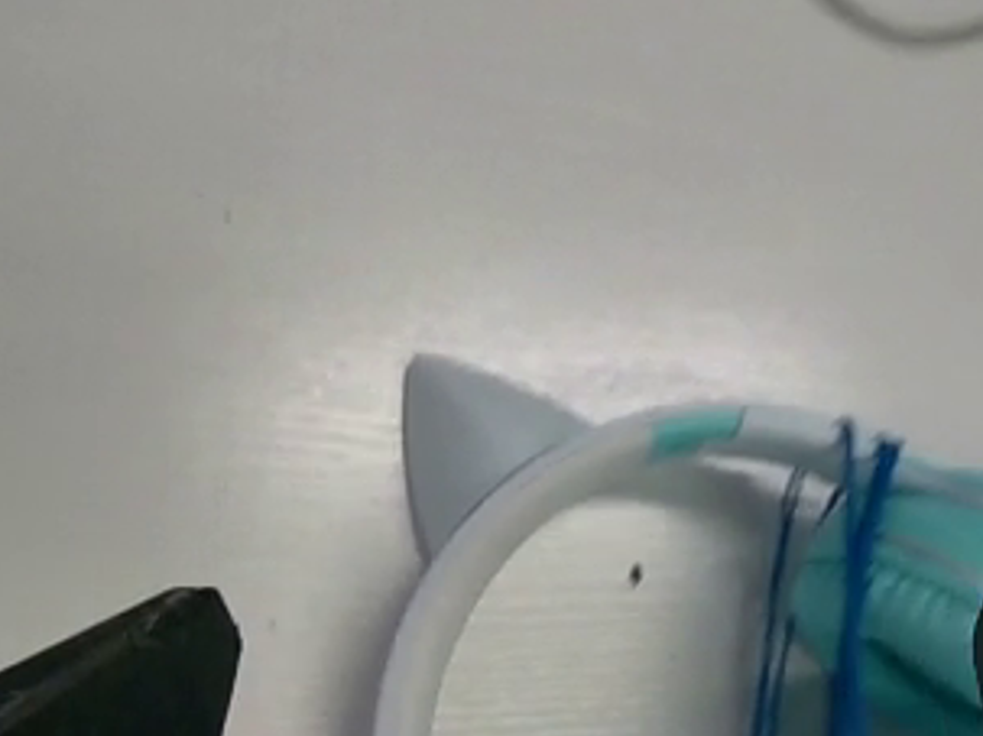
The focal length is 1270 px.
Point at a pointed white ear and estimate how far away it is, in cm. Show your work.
Pixel: (478, 426)
Edge pixels: (406, 375), (498, 484)
Span in the image = √((498 − 406)² + (484 − 375)²) = 143 px
Actual span ≈ 3.6 cm
Depth = focal length × actual span ÷ span in the image = 1270 × 3.6 ÷ 143 = 32.0 cm
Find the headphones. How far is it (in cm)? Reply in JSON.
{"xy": [887, 594], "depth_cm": 29.0}
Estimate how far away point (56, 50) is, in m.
0.300
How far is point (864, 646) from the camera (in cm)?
29.8
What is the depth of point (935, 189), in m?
0.391
